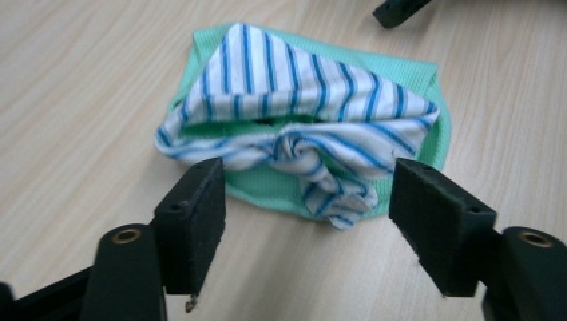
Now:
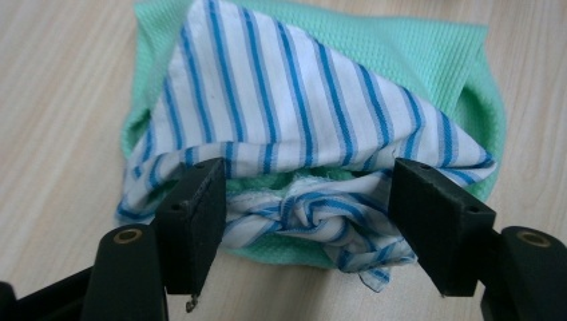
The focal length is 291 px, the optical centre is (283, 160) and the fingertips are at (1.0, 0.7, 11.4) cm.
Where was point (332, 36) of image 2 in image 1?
[323, 55]
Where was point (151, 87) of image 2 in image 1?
[195, 81]
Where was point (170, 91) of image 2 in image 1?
[206, 75]
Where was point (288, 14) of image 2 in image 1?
[295, 40]
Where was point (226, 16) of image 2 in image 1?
[253, 35]
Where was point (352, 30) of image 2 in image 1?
[338, 52]
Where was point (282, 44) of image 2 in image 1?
[288, 54]
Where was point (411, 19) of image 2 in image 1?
[383, 54]
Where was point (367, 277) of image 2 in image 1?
[335, 221]
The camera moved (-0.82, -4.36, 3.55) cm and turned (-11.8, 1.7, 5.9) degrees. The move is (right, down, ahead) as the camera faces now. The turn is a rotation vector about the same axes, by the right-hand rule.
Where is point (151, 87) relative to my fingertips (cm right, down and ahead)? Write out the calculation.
In image 1: (195, 81)
Lens distortion: small
Corrected for the turn = (195, 81) rotated by (11.8, -1.7, -5.9) degrees = (166, 22)
Shift in y = 22 - 87 = -65 px
Pixels from centre = 22 - 160 = -138 px
Depth = (focal length * move down - pixels from centre * move ahead) / shift = (291 * (-4.36) - (-138) * 3.55) / (-65) = (-1268.76 - (-489.9)) / (-65) = -778.86 / (-65) = 12.0 cm
Right of the camera = (x - centre x) * depth / focal length = (151 - 283) * 12.0 / 291 = -5.4 cm
Down from the camera = (y - centre y) * depth / focal length = (87 - 160) * 12.0 / 291 = -3.0 cm
Offset = (right, down, depth) - fingertips = (-5.4, -3.0, 12.0) - (1.0, 0.7, 11.4) = (-6.4, -3.7, 0.6) cm
Would the fingertips close on that exact spot? no
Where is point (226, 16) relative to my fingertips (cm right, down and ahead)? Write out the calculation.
In image 1: (253, 35)
Lens distortion: small
Corrected for the turn = (253, 35) rotated by (11.8, -1.7, -5.9) degrees = (222, -40)
Shift in y = -40 - 16 = -56 px
Pixels from centre = -40 - 160 = -200 px
Depth = (focal length * move down - pixels from centre * move ahead) / shift = (291 * (-4.36) - (-200) * 3.55) / (-56) = (-1268.76 - (-710)) / (-56) = -558.76 / (-56) = 10.0 cm
Right of the camera = (x - centre x) * depth / focal length = (226 - 283) * 10.0 / 291 = -2.0 cm
Down from the camera = (y - centre y) * depth / focal length = (16 - 160) * 10.0 / 291 = -4.9 cm
Offset = (right, down, depth) - fingertips = (-2.0, -4.9, 10.0) - (1.0, 0.7, 11.4) = (-3.0, -5.6, -1.4) cm
Would the fingertips close on that exact spot? no
